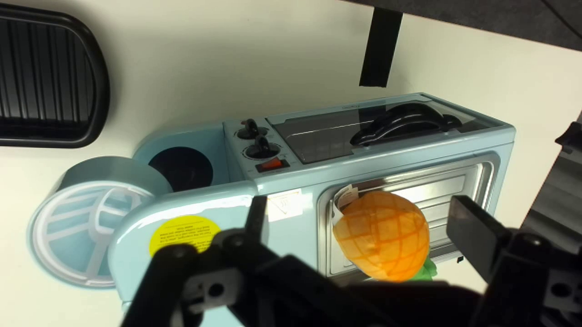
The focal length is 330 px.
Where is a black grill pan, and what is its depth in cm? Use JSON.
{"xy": [46, 81], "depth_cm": 39.7}
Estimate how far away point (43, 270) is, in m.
0.298
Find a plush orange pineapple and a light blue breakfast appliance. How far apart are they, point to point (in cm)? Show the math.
Plush orange pineapple: at (382, 236), depth ≈ 30.3 cm
Light blue breakfast appliance: at (291, 247), depth ≈ 34.2 cm
Offset in the image plane ≈ 8.5 cm
Depth offset = 34.2 − 30.3 = 3.9 cm
Distance = √(offset in the image plane² + depth offset²) = √(8.5² + 3.9²) = 9.4 cm
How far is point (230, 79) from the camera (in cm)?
46.2
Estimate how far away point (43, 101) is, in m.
0.405
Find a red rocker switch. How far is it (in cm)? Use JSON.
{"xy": [272, 164], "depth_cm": 32.9}
